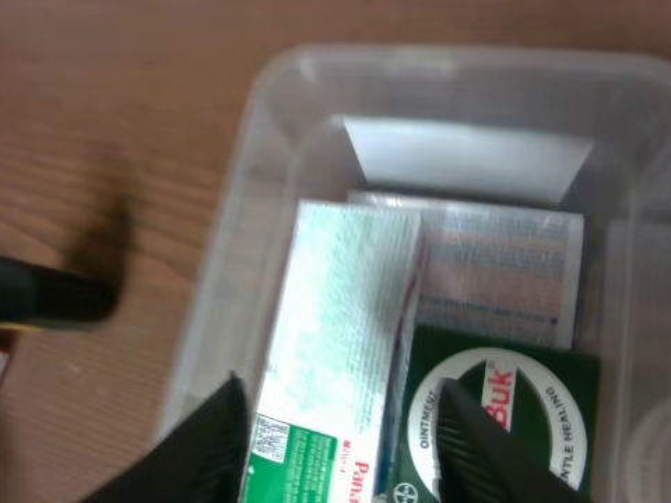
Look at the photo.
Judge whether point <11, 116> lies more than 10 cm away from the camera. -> yes
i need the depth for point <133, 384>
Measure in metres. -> 0.250 m
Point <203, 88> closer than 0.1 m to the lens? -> no
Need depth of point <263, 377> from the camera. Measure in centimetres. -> 17.0 cm
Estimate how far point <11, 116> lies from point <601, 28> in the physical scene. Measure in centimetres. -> 38.4 cm
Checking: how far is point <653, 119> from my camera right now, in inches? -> 4.9 in
